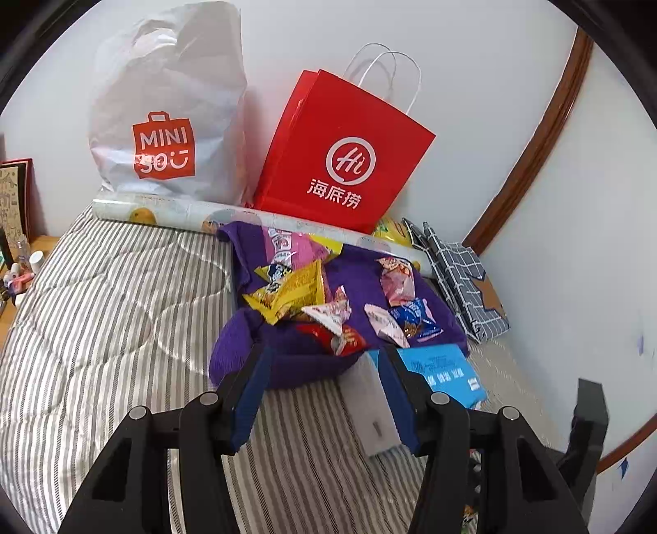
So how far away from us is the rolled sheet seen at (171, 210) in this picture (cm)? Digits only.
27.7
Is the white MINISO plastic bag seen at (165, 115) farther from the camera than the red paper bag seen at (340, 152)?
no
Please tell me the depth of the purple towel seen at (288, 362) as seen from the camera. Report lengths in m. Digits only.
0.191
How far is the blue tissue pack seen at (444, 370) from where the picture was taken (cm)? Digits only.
22.5
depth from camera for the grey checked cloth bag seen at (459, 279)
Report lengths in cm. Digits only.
47.0
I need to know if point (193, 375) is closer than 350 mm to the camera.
yes
